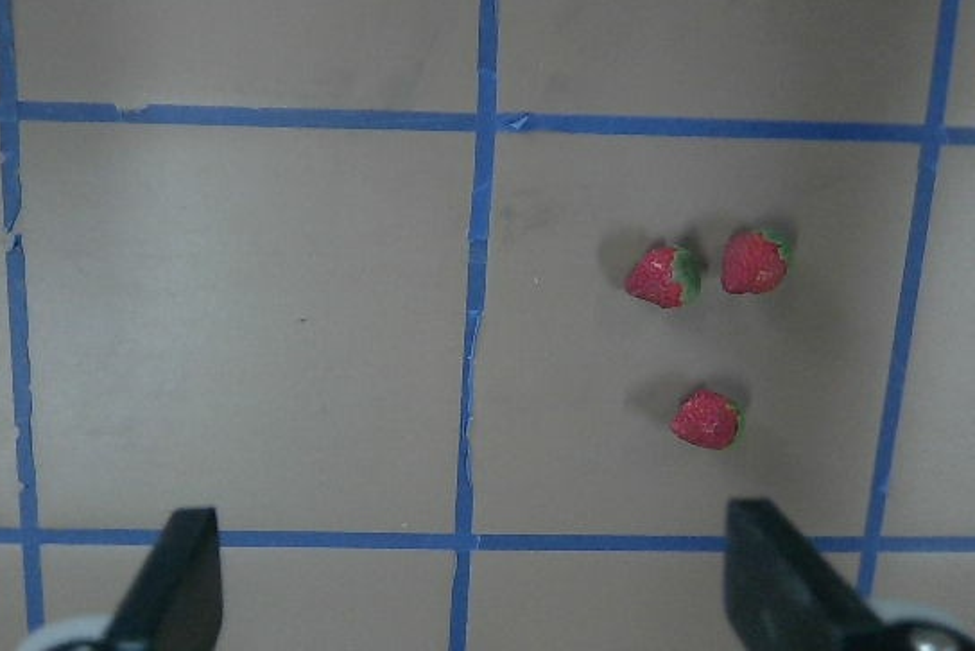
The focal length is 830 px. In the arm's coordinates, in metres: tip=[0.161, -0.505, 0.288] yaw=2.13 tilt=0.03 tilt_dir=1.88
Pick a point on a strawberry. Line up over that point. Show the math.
Strawberry: pixel (710, 422)
Where the gripper would land: (416, 273)
Gap right in the image ≈ 0.150 m
Gap up in the image ≈ -0.079 m
Image right, in the arm's axes = (cos(yaw), sin(yaw)) = (cos(2.13), sin(2.13)) = (-0.531, 0.848)
Image up, in the arm's axes = (-sin(yaw), cos(yaw)) = (-0.848, -0.531)
Move = gap right × image right + gap up × image up = 0.150 × (-0.531, 0.848) + (-0.079) × (-0.848, -0.531) = (-0.013, 0.169) m
Target = tip + move = (0.161, -0.505) + (-0.013, 0.169) = (0.148, -0.336) m
Length of the move = √((-0.013)² + 0.169²) = 0.169 m
Lined up already (within 0.02 m)? 0.169 ≥ 0.02, so no
